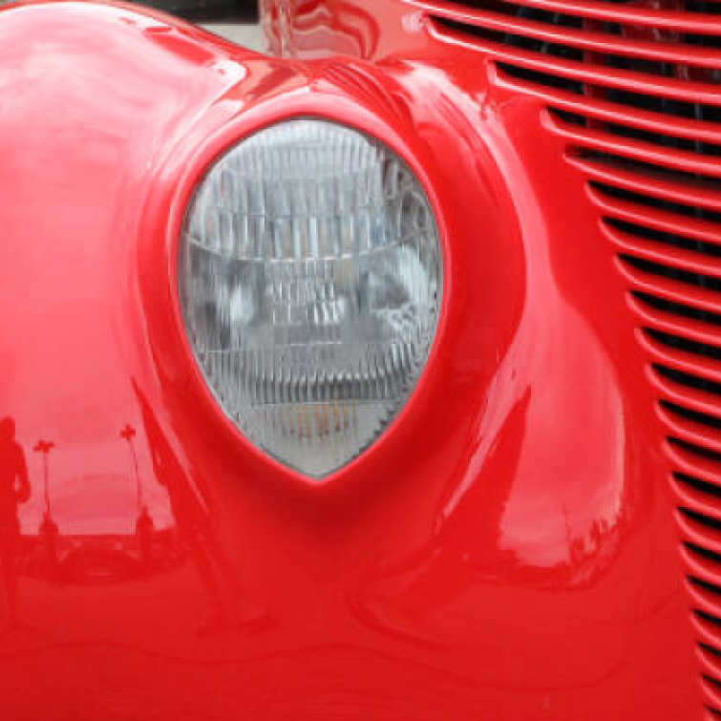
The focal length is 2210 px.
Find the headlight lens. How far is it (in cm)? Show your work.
Position in the image: (309, 289)
Opposite edges: (307, 118), (315, 476)
Span in the image = sqrt((315 - 307)^2 + (476 - 118)^2) = 358 px
Actual span ≈ 24.5 cm
Distance = focal length * actual span / span in the image = 2210 * 24.5 / 358 = 151.2 cm
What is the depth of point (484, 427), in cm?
152.4
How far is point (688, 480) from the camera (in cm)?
151.1
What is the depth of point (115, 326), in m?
1.539
